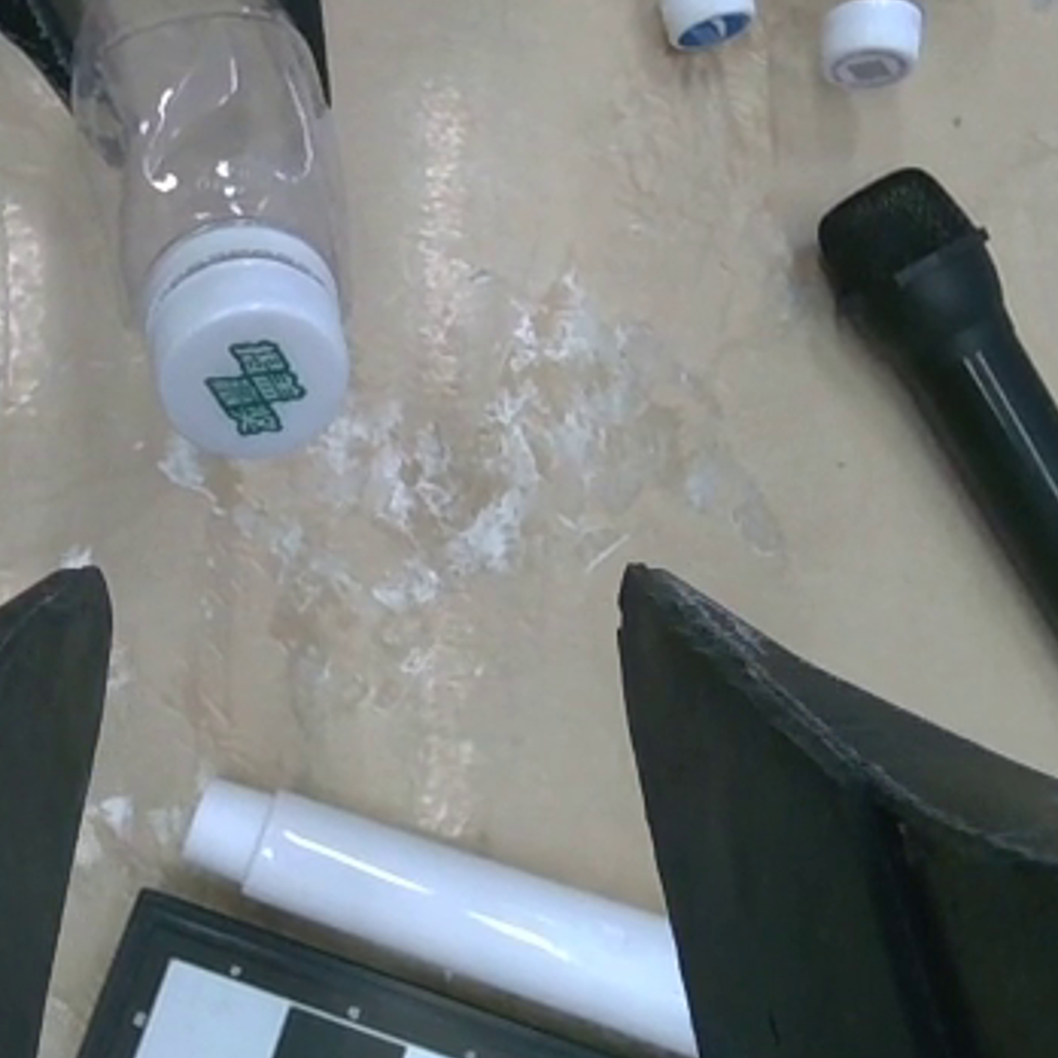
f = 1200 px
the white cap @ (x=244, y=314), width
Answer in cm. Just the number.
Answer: 2.8
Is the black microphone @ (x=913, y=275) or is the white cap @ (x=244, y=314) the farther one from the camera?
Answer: black microphone
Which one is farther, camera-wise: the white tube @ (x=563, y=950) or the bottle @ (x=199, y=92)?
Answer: white tube
